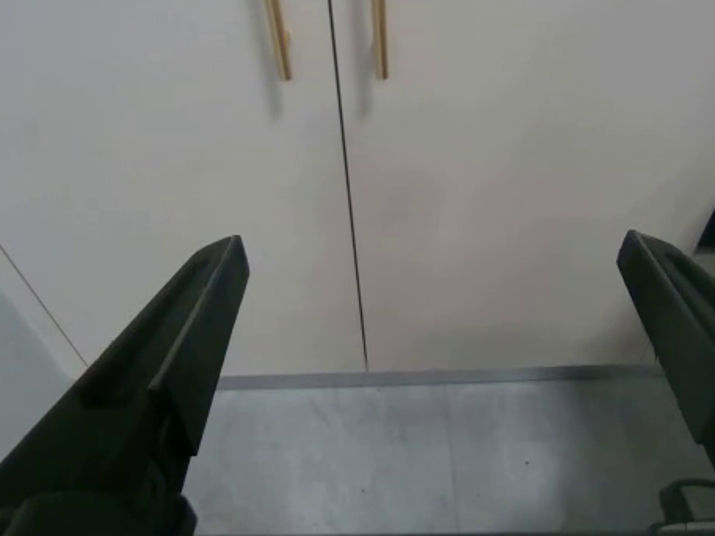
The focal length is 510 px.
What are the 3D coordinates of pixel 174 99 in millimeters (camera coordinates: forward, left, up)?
(447, 155, 144)

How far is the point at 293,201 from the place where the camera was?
516 mm

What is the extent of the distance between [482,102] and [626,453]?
1.861ft

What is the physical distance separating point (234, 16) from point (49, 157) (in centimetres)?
22.6

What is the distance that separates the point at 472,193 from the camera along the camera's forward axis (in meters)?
0.51

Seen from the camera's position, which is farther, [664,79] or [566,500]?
[566,500]

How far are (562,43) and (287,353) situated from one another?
1.566 ft

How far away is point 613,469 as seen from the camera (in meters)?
0.69

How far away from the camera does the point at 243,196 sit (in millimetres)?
513

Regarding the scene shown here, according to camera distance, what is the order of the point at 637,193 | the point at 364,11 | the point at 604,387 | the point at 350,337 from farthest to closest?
the point at 604,387
the point at 350,337
the point at 637,193
the point at 364,11

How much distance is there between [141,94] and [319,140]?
0.498 feet

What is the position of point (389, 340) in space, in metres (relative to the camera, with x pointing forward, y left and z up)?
(0.663, -0.042, -0.095)

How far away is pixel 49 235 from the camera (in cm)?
55.0

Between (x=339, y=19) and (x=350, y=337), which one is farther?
(x=350, y=337)

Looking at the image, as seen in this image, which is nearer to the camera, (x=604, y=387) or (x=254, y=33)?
(x=254, y=33)

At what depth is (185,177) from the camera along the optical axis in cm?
50.0

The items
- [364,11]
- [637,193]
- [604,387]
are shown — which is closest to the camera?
[364,11]

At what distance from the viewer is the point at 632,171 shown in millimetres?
488

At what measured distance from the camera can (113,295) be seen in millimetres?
607

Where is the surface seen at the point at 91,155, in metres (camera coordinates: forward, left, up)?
(0.486, 0.242, 0.103)

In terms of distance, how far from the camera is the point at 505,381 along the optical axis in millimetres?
807

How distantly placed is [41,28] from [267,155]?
0.19 metres

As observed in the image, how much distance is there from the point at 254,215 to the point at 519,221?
276 mm
